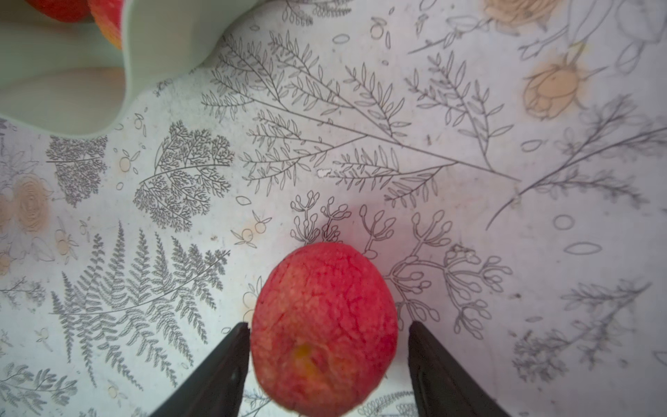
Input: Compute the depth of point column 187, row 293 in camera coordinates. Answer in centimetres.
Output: I'd say 13.9 cm.
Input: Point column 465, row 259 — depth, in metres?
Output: Somewhere near 0.101 m.
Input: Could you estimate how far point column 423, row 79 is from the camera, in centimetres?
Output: 10.2 cm.
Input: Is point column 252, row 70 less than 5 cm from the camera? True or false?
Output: false
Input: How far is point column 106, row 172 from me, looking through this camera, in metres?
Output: Close to 0.152 m.
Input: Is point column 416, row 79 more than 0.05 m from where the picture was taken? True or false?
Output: true
